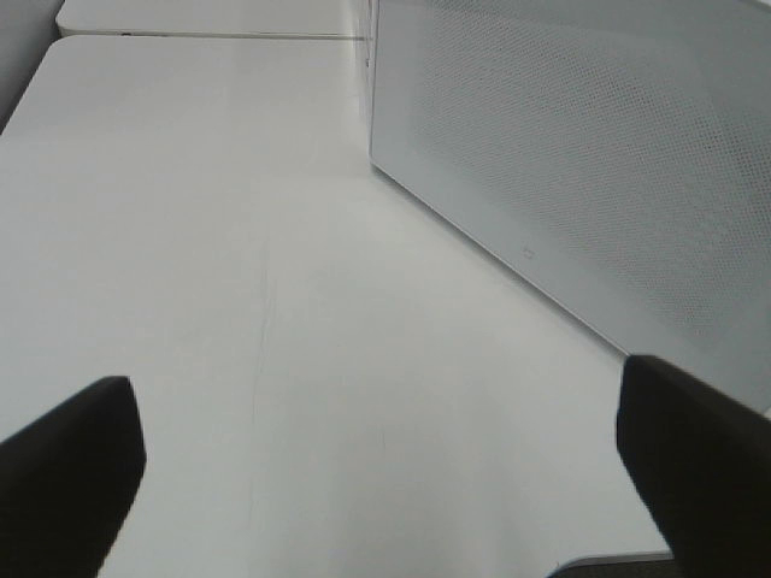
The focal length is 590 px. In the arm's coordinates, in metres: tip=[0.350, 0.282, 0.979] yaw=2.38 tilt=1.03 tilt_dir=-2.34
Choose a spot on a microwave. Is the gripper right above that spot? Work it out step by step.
Microwave: pixel (587, 135)
Spot straight below the gripper: below the picture
Offset right in the picture ≈ 0.128 m
Offset up in the picture ≈ 0.231 m
Picture right, in the arm's axes = (cos(yaw), sin(yaw)) = (cos(2.38), sin(2.38)) = (-0.724, 0.690)
Picture up, in the arm's axes = (-sin(yaw), cos(yaw)) = (-0.690, -0.724)
Move = offset right × picture right + offset up × picture up = 0.128 × (-0.724, 0.690) + 0.231 × (-0.690, -0.724) = (-0.252, -0.079) m
New position = tip + move = (0.350, 0.282) + (-0.252, -0.079) = (0.098, 0.203) m
Distance to move = √((-0.252)² + (-0.079)²) = 0.264 m
Lined up (within 0.02 m)? 0.264 ≥ 0.02, so no
